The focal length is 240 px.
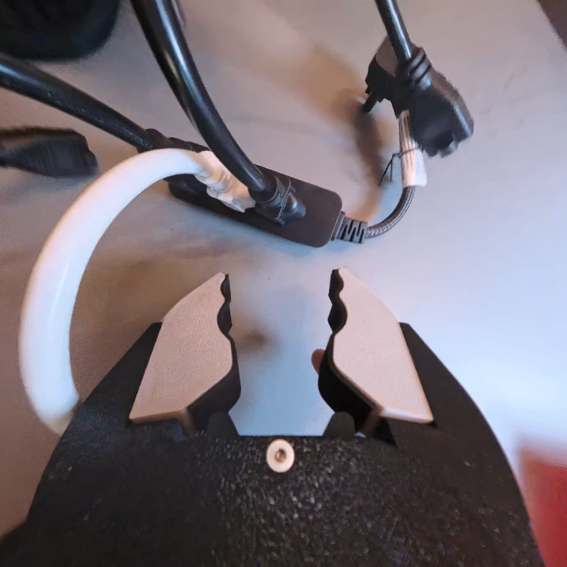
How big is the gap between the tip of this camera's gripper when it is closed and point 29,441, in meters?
0.199

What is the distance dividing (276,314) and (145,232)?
11.9cm

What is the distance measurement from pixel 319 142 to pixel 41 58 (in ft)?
0.819

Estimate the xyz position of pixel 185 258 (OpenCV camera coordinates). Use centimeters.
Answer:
(-7.4, -1.9, 18.1)

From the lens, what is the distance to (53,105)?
78 mm

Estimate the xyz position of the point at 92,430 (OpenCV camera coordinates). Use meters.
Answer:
(-0.045, 0.035, 0.057)

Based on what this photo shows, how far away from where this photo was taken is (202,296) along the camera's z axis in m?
0.102

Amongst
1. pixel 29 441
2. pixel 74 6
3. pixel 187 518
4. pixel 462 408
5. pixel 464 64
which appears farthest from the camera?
pixel 464 64

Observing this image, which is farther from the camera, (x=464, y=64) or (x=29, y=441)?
(x=464, y=64)

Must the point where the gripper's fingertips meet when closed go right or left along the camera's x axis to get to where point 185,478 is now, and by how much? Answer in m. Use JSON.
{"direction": "left", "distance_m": 0.018}

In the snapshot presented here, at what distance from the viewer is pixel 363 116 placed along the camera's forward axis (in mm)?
209

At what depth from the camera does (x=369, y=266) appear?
0.184 metres

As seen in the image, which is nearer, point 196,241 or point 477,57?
point 196,241

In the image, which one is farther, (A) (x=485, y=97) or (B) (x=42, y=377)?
(A) (x=485, y=97)

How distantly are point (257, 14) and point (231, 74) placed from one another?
0.241 feet

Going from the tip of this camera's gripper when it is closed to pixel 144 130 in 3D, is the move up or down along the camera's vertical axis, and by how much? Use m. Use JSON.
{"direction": "up", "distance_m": 0.059}

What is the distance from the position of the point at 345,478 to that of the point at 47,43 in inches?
13.65

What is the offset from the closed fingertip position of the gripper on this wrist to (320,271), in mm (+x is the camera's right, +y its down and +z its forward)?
(29, -1, 38)

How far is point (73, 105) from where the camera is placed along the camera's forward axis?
0.264ft

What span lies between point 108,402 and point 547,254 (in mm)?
292

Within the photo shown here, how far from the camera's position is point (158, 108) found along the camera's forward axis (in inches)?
8.00

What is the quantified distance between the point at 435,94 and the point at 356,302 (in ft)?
0.484

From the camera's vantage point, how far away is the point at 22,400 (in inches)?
6.25

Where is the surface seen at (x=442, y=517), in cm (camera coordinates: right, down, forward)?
(2.7, 4.0, 4.1)

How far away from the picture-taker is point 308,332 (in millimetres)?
173

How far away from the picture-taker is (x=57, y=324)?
6.2 cm

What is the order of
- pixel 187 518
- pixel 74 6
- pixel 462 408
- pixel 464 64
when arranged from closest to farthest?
pixel 187 518, pixel 462 408, pixel 74 6, pixel 464 64
